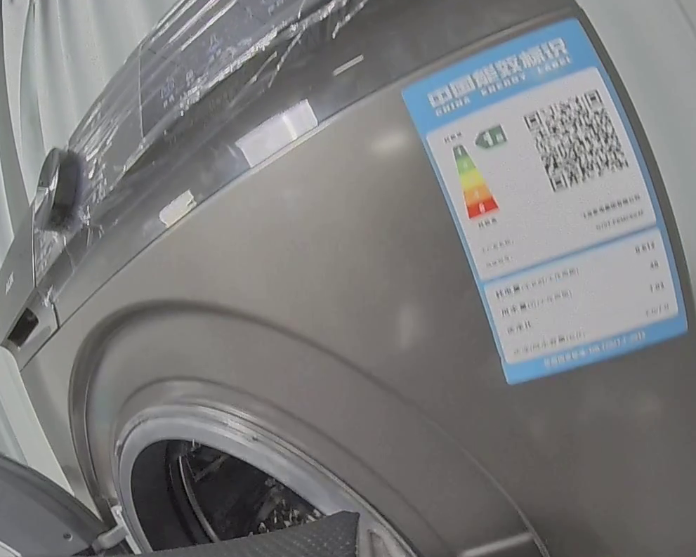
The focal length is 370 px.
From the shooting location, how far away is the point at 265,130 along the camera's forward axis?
0.145 meters

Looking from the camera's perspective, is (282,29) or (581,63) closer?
(581,63)

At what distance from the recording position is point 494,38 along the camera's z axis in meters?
0.108

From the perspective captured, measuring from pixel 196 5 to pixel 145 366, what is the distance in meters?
0.219

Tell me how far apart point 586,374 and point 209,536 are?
16.88 inches

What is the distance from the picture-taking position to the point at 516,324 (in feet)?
0.382

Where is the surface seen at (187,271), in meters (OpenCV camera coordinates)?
(-0.081, -0.005, 0.176)

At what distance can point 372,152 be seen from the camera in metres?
0.129

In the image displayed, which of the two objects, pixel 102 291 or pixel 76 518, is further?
pixel 76 518

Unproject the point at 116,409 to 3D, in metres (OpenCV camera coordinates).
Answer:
(-0.191, 0.104, 0.256)

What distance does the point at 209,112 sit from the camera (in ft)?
0.495

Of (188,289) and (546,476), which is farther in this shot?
(188,289)

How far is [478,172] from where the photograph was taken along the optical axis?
11.6 cm

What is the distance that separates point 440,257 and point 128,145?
169 millimetres

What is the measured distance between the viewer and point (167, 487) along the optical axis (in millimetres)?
317

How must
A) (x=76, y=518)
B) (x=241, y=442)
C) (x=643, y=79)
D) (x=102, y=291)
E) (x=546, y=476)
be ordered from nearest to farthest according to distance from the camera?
(x=643, y=79) → (x=546, y=476) → (x=241, y=442) → (x=102, y=291) → (x=76, y=518)

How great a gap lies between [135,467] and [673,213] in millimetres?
375

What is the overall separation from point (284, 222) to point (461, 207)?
70 mm

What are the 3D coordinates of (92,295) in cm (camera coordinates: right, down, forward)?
(-17.7, 0.7, 22.1)

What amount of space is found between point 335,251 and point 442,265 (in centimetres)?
4.1

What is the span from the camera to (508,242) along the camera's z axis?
0.115 meters

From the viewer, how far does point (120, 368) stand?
0.240 metres

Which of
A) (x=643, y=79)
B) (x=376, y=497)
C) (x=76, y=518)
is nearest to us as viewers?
(x=643, y=79)
